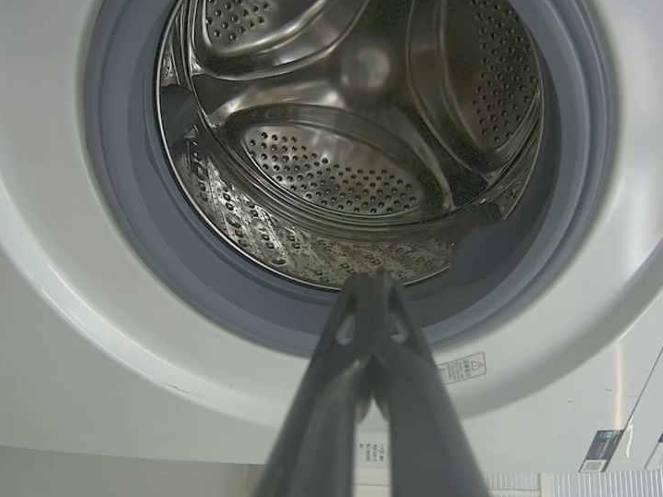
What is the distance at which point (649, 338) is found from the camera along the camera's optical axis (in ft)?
1.05

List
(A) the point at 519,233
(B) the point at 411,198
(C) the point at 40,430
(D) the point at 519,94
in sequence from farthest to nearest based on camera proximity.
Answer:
(B) the point at 411,198, (D) the point at 519,94, (C) the point at 40,430, (A) the point at 519,233

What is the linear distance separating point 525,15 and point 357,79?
1.340 ft

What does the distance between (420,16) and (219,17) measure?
26.3 cm

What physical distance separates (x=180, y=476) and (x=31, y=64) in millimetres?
1050

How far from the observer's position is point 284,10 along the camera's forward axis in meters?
0.60

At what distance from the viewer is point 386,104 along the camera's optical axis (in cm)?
64.3

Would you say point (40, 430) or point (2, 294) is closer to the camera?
point (2, 294)

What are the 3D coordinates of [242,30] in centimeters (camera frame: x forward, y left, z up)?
(62.3, 11.7, 29.1)

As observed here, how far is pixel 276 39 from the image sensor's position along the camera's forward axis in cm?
61.9

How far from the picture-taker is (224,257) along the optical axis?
1.366ft

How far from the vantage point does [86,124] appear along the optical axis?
12.27 inches

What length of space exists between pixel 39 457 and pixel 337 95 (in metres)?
0.68

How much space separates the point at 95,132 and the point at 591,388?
1.362 feet

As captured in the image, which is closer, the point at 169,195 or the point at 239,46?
the point at 169,195

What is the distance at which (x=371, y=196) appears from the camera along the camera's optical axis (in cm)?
71.8

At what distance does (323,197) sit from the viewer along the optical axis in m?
0.73

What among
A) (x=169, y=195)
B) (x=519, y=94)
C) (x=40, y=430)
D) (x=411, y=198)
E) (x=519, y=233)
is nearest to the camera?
(x=519, y=233)

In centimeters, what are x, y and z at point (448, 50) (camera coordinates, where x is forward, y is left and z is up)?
(59.2, -15.4, 26.2)

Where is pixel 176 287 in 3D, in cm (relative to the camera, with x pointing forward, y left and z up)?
(37.2, 12.1, -3.1)

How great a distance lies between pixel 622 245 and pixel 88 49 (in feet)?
1.21

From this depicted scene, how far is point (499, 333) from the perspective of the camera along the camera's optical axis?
35.6 cm

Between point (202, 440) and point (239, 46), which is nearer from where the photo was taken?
point (202, 440)
